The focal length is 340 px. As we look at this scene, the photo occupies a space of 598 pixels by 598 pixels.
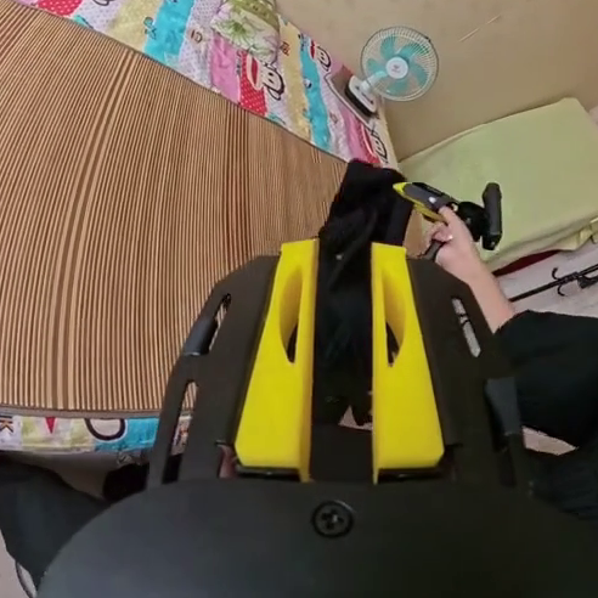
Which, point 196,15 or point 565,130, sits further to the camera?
point 565,130

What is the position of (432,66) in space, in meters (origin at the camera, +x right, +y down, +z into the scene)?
(0.560, -1.011, 1.181)

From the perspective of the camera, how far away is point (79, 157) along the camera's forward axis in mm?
519

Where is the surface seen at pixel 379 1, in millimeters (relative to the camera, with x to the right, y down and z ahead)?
(326, -1345, 1138)

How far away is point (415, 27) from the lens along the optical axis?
4.134 feet

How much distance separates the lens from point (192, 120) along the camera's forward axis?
2.406 feet

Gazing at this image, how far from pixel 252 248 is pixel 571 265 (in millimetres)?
2110

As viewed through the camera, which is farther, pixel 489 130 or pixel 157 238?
pixel 489 130

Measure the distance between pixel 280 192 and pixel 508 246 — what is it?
1.59 meters

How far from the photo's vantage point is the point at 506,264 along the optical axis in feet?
6.30

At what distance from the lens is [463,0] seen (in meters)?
1.09

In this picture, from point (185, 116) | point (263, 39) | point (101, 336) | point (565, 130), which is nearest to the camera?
point (101, 336)

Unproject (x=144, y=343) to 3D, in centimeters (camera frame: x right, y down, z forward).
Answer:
(-25.4, 7.6, 53.6)

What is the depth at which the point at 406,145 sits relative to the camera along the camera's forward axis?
2.09 m

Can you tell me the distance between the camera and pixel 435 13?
3.862 ft

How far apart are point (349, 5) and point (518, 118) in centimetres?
140.8

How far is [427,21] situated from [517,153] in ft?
3.47

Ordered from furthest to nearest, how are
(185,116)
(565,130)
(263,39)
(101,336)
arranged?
(565,130)
(263,39)
(185,116)
(101,336)

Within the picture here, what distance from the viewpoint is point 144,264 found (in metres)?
0.57

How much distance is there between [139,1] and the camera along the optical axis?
26.65 inches

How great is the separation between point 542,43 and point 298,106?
1576 millimetres

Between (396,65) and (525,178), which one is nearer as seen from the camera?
(396,65)

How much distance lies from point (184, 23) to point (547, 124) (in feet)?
7.19
